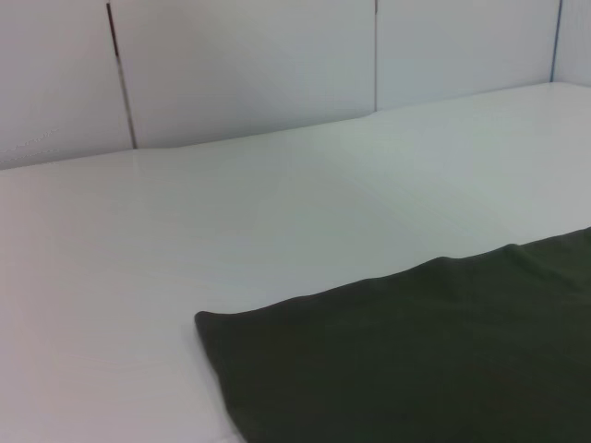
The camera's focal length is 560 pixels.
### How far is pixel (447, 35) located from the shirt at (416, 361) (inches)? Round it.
29 inches

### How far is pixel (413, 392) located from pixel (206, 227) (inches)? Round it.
12 inches

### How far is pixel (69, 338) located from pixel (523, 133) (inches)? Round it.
26 inches

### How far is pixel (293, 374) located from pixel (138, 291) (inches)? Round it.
7 inches

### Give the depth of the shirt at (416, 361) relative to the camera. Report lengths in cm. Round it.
35 centimetres

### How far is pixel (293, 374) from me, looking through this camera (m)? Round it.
0.35 metres

